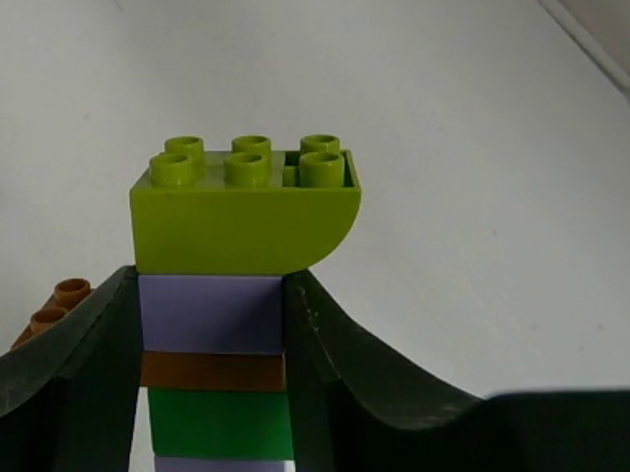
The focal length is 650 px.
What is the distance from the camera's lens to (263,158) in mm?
137

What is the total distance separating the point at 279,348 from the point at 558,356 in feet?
1.033

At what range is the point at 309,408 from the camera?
97 mm

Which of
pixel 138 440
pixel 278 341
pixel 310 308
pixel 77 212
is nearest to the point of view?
pixel 310 308

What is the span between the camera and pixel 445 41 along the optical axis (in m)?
0.460

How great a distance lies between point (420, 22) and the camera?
459 mm

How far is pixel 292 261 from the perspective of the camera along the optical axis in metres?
0.137

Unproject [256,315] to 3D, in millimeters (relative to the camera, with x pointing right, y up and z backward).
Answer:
(-13, -17, -140)

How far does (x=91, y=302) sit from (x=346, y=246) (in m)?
0.283

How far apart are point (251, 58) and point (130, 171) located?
111mm

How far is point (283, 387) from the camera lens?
146 mm

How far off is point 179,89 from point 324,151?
0.267 meters

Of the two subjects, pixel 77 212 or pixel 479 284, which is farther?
pixel 479 284

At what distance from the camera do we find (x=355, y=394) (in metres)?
0.079

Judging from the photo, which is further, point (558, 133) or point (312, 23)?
point (558, 133)

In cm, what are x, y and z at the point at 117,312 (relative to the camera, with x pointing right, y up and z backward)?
(-3.5, -1.4, -11.3)

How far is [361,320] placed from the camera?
382 millimetres

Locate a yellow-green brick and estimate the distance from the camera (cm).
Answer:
[243, 200], 13.1 cm
